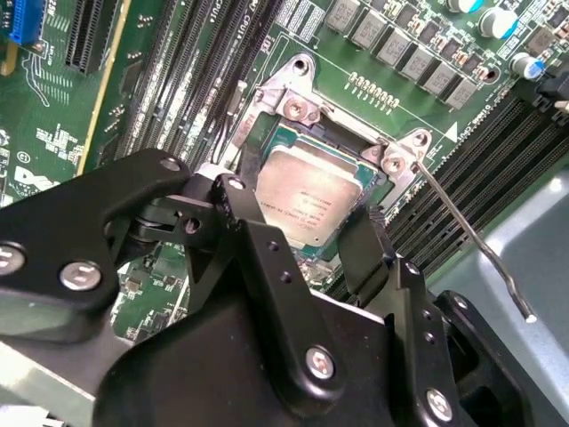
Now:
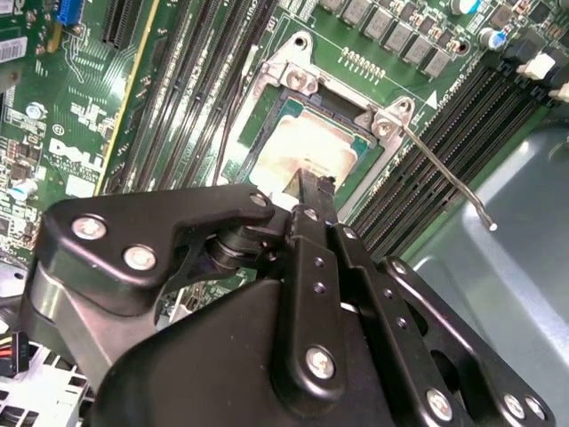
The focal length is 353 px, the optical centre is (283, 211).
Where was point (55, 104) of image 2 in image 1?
[18, 129]
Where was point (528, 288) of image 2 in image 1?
[558, 358]
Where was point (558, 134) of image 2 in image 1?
out of view
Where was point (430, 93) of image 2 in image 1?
[450, 125]
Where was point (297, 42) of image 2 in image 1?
[297, 65]
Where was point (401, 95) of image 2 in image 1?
[416, 127]
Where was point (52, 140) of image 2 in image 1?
[18, 168]
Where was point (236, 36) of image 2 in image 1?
[225, 58]
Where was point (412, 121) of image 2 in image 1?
[428, 155]
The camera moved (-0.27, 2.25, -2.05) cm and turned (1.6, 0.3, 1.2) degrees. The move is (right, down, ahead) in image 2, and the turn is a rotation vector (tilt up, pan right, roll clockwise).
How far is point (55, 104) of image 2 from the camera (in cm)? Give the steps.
Same point in image 1: (18, 129)
Lens distortion: small
Without the rotation = (18, 129) rotated by (-1.6, -0.3, -1.2) degrees = (15, 145)
Shift in y = 145 − 104 = 41 px
Pixels from centre = 145 − 211 = -66 px
Depth = (focal length × move down − pixels from centre × move ahead) / shift = (353 × 2.25 − (-66) × (-2.05)) / 41 = (794.25 − 135.3) / 41 = 658.95 / 41 = 16.1 cm
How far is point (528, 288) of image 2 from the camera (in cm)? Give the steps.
Same point in image 1: (558, 358)
Lens distortion: small
Without the rotation = (558, 358) rotated by (-1.6, -0.3, -1.2) degrees = (561, 363)
Shift in y = 363 − 288 = 75 px
Pixels from centre = 363 − 211 = 152 px
Depth = (focal length × move down − pixels from centre × move ahead) / shift = (353 × 2.25 − 152 × (-2.05)) / 75 = (794.25 − (-311.6)) / 75 = 1105.85 / 75 = 14.7 cm
